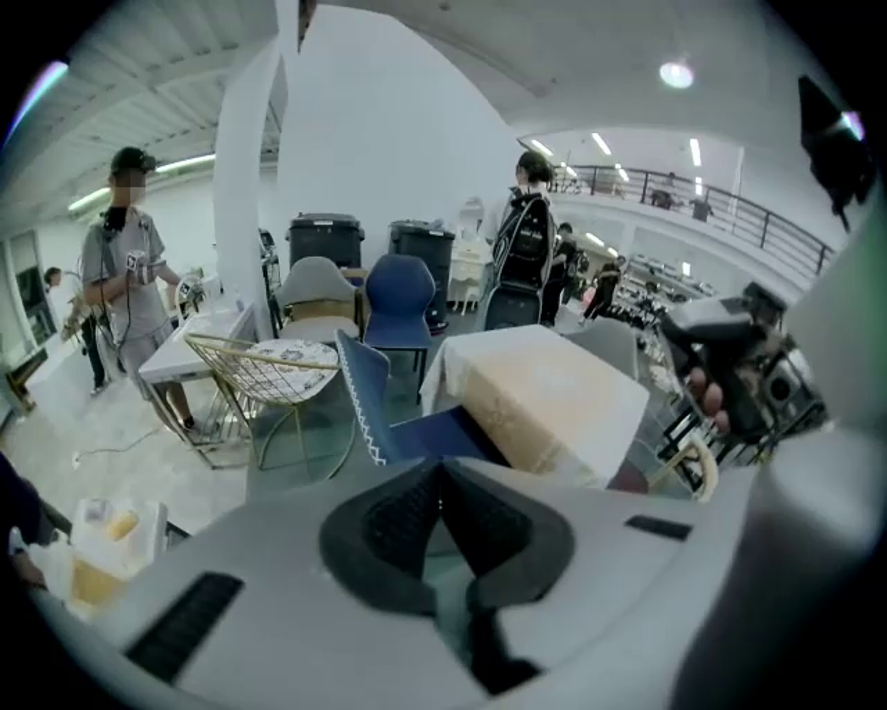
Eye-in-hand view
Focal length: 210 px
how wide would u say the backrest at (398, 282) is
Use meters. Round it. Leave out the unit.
0.43

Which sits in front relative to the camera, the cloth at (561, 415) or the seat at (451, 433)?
cloth

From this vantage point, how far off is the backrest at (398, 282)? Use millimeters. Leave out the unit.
1274

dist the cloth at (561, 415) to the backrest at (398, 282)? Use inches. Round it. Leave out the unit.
46

